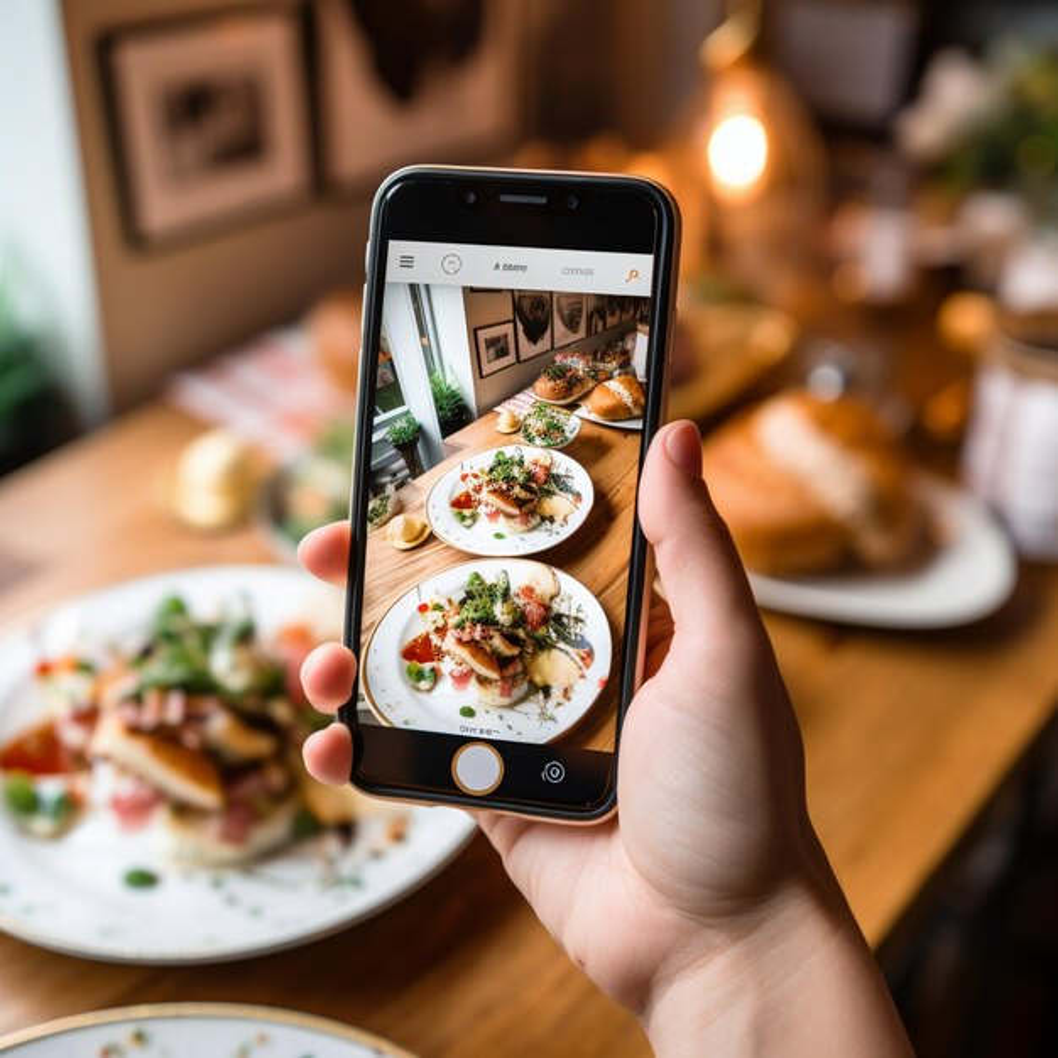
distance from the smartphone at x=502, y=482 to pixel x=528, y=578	2.2 centimeters
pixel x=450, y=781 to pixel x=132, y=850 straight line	10.2 centimeters
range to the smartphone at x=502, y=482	40.0 centimeters
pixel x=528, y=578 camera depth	40.0 centimeters
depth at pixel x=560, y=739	40.0 centimeters
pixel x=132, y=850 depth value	45.8 centimeters
